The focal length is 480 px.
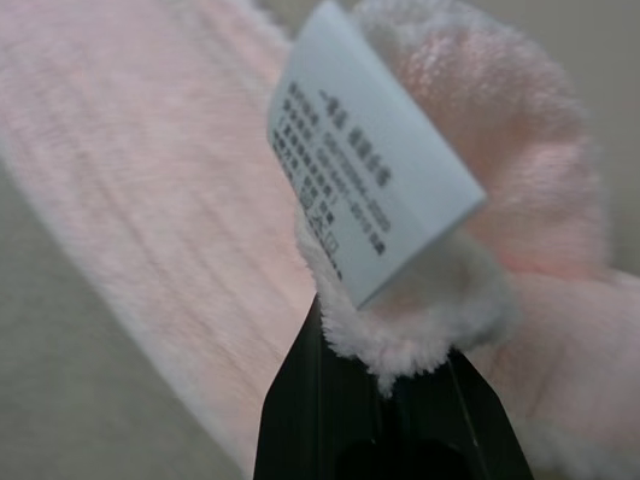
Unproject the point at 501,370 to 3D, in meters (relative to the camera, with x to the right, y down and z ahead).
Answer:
(0.040, 0.029, 0.105)

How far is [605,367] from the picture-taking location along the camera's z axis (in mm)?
103

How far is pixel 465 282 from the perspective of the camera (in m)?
0.070

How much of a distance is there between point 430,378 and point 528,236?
5.4 centimetres

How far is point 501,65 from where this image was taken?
7.5 centimetres

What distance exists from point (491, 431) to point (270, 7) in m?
0.183

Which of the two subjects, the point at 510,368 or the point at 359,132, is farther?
the point at 510,368

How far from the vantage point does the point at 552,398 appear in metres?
0.105

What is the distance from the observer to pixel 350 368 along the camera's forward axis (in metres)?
0.063

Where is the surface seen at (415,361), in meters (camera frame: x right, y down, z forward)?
(0.013, 0.016, 0.064)

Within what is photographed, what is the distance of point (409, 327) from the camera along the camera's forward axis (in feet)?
0.218

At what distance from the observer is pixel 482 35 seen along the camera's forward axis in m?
0.073

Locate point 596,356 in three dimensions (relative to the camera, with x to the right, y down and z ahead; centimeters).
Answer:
(6.0, 2.5, 10.3)

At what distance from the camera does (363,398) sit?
0.201 feet

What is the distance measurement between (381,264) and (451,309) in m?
0.017

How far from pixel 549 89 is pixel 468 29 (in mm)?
21

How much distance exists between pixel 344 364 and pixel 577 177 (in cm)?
6.2

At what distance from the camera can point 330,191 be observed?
62mm

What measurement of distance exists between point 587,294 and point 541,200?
27 mm

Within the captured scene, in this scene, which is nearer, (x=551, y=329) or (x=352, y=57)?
(x=352, y=57)
